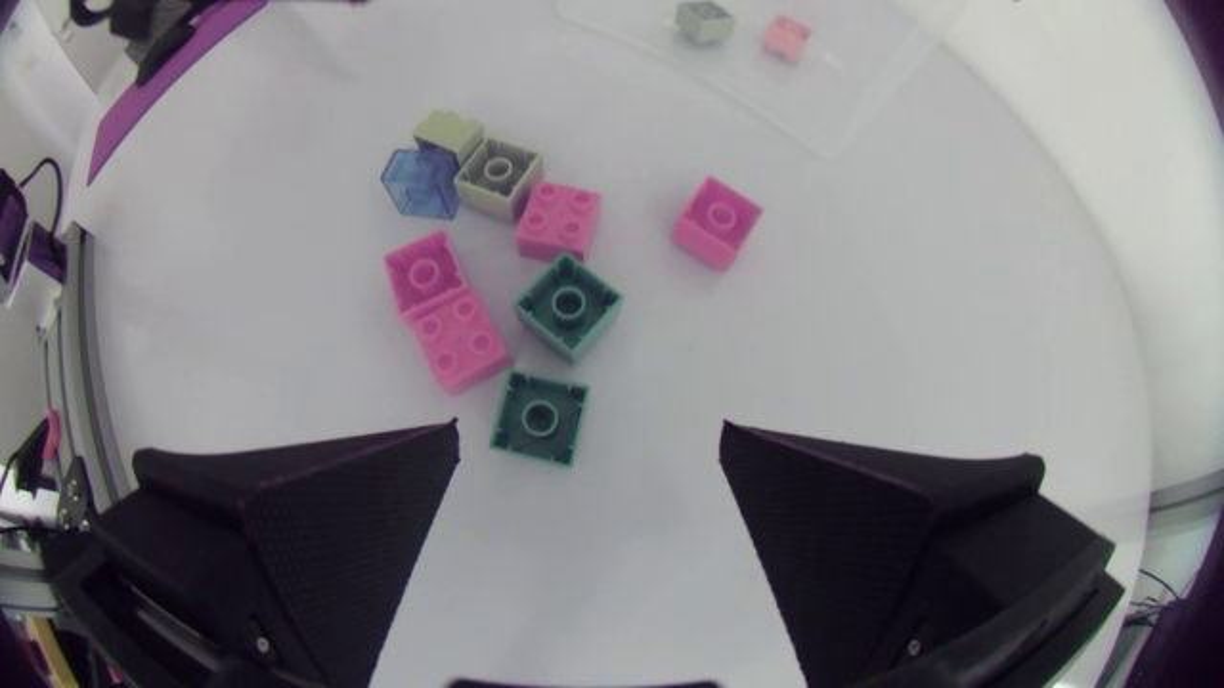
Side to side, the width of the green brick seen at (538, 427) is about 3.1 cm.
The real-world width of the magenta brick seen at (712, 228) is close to 3.0 cm.
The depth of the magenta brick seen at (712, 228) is 19.0 cm.
